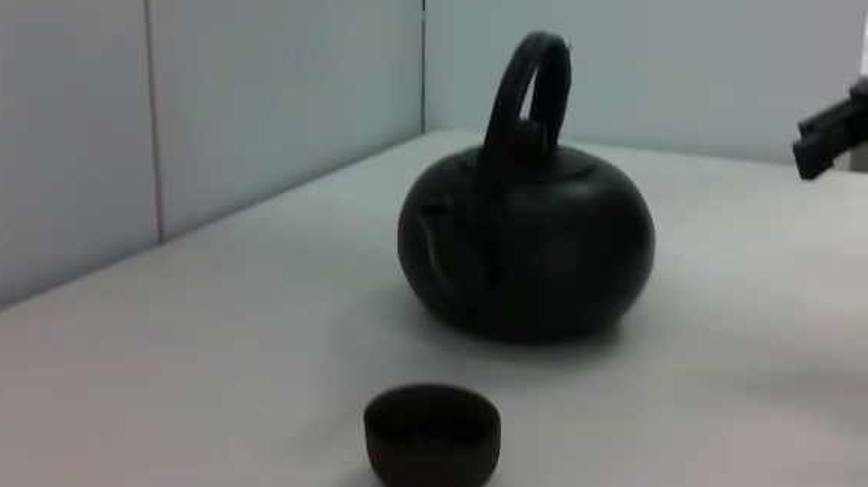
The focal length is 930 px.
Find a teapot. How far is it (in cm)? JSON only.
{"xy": [527, 235], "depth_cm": 43.7}
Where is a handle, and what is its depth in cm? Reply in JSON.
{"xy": [541, 57], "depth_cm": 45.6}
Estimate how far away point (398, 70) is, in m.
0.910
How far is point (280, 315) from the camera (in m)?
0.511
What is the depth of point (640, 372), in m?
0.440
